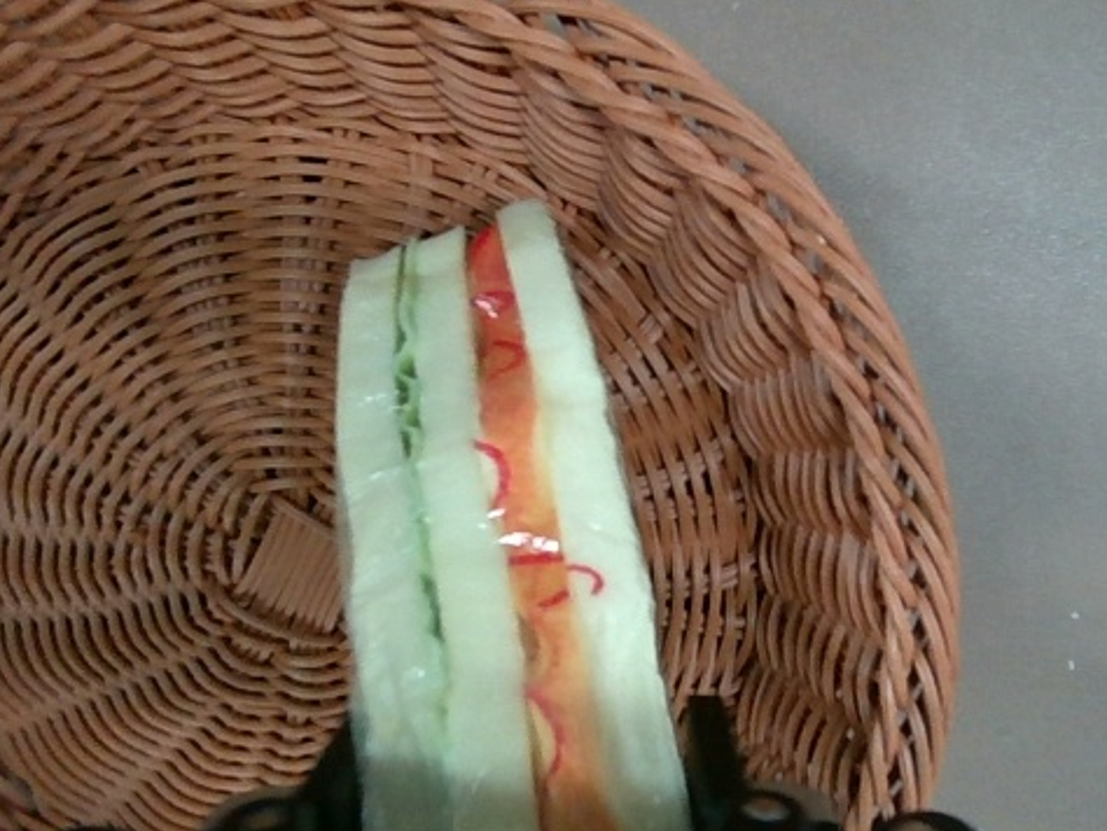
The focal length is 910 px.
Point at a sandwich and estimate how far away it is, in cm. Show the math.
Location: (500, 568)
Edge pixels: (344, 575), (643, 556)
Span in pixels = √((643 - 344)² + (575 - 556)²) = 300 px
Actual span ≈ 5.1 cm
Depth = focal length · actual span / span in pixels = 910 · 5.1 / 300 = 15.5 cm
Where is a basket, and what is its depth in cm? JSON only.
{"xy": [117, 264], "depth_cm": 21.2}
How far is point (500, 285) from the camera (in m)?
0.180
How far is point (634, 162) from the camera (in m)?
0.174
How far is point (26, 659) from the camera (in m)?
0.229
